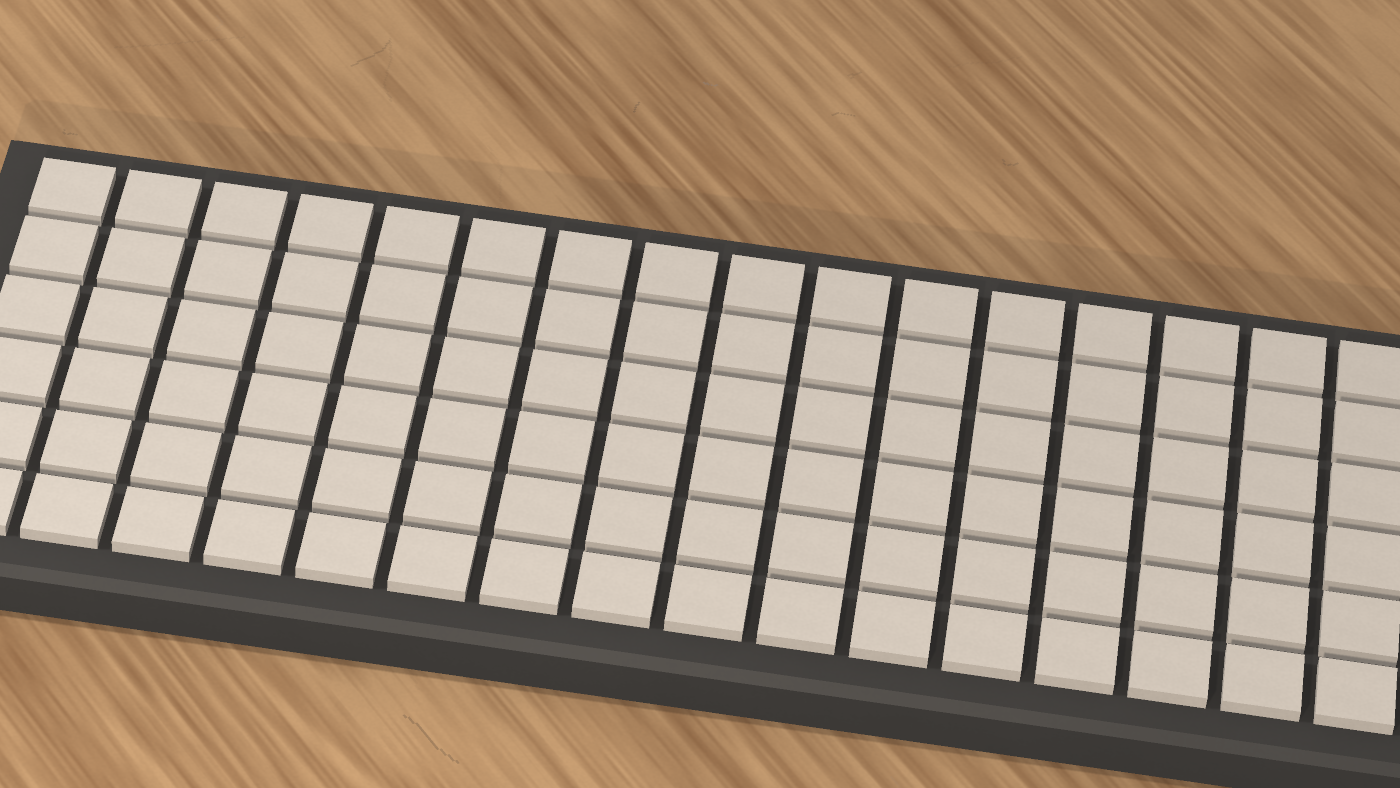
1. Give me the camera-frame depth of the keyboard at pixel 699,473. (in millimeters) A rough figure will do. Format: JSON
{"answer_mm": 1157}
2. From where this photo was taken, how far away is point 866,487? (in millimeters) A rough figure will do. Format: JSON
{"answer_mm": 1161}
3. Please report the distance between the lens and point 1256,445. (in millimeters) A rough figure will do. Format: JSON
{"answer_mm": 1176}
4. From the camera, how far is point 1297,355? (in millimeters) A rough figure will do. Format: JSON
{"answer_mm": 1195}
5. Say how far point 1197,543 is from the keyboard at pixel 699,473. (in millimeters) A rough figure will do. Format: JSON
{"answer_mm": 105}
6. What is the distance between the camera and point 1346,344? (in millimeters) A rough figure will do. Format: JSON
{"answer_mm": 1199}
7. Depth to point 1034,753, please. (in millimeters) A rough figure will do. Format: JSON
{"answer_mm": 1125}
